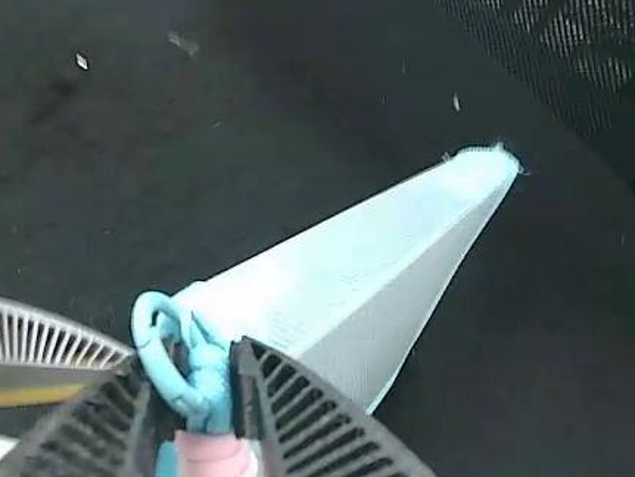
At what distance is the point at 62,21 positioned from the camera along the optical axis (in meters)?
0.371

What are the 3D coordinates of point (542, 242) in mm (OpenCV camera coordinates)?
(127, 2, 395)

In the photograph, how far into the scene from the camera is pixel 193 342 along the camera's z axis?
129 millimetres

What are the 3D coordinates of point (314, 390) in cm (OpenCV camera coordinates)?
(-0.1, 2.5, 10.9)

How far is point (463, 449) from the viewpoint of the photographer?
1.079 feet

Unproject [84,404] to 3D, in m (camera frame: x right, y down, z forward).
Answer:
(-0.036, 0.026, 0.101)

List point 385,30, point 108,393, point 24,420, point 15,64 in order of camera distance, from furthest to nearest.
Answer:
point 385,30
point 15,64
point 24,420
point 108,393

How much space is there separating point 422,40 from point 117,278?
0.253m

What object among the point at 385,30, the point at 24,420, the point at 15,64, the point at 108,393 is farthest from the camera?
the point at 385,30

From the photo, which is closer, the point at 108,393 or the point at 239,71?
the point at 108,393

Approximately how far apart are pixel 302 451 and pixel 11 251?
25.6cm

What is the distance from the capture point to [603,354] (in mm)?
374

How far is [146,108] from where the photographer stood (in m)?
0.362

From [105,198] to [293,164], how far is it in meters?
0.105

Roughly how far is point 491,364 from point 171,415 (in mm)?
262

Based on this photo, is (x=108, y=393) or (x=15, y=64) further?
(x=15, y=64)

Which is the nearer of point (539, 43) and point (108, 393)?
point (108, 393)

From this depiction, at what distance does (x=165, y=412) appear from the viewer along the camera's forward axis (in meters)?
0.116

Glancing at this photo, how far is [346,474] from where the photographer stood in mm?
92

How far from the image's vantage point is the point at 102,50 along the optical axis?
0.370m

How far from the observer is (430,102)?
1.375ft

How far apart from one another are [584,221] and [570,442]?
131mm

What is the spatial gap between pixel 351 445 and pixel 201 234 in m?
0.253
